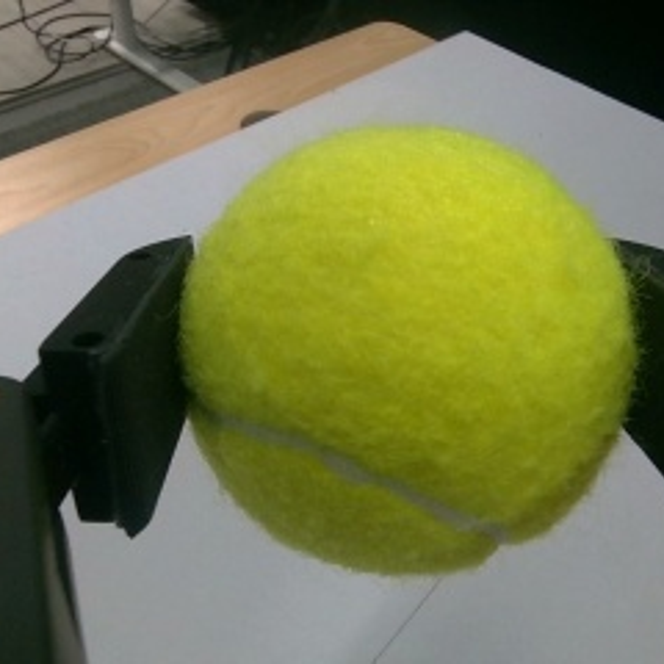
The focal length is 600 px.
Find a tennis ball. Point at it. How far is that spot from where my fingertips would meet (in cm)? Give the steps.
Where the fingertips would meet: pixel (383, 306), depth ≈ 10.8 cm
Tennis ball: pixel (408, 325), depth ≈ 7.6 cm
Ahead = object depth - fingertip depth = 7.6 - 10.8 = -3.2 cm
Right of the fingertips ≈ 0.2 cm
Down from the fingertips ≈ 0.4 cm
Total distance = sqrt(ahead^2 + right^2 + down^2) = sqrt((-3.2)^2 + 0.2^2 + 0.4^2) = 3.2 cm
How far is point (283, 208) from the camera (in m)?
0.08
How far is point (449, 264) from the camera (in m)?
0.08
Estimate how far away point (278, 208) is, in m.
0.08
